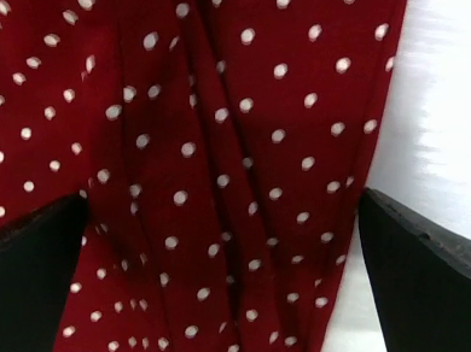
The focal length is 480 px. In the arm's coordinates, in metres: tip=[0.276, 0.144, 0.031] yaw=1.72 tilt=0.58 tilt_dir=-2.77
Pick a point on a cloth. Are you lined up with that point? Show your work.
Cloth: at (152, 33)
Where the gripper would land: (219, 203)
Gap right in the picture ≈ -0.013 m
Gap up in the picture ≈ 0.054 m
Picture right, in the arm's axes = (cos(yaw), sin(yaw)) = (cos(1.72), sin(1.72)) = (-0.149, 0.989)
Picture up, in the arm's axes = (-sin(yaw), cos(yaw)) = (-0.989, -0.149)
Move = gap right × picture right + gap up × picture up = -0.013 × (-0.149, 0.989) + 0.054 × (-0.989, -0.149) = (-0.051, -0.021) m
Target = tip + move = (0.276, 0.144) + (-0.051, -0.021) = (0.225, 0.123) m
Length of the move = √((-0.051)² + (-0.021)²) = 0.055 m
Lined up (within 0.02 m)? 0.055 ≥ 0.02, so no
